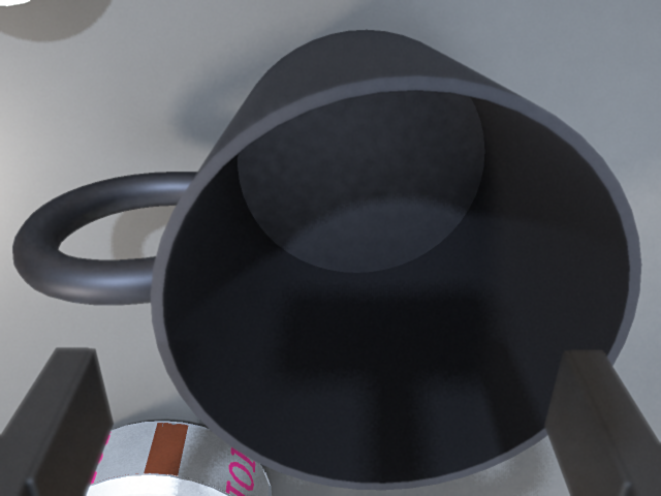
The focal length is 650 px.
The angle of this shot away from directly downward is 29 degrees.
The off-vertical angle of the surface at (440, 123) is 90 degrees.
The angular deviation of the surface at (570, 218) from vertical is 5 degrees.
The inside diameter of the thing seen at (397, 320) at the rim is 3.7 inches.
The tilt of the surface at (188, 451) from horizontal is 90 degrees.
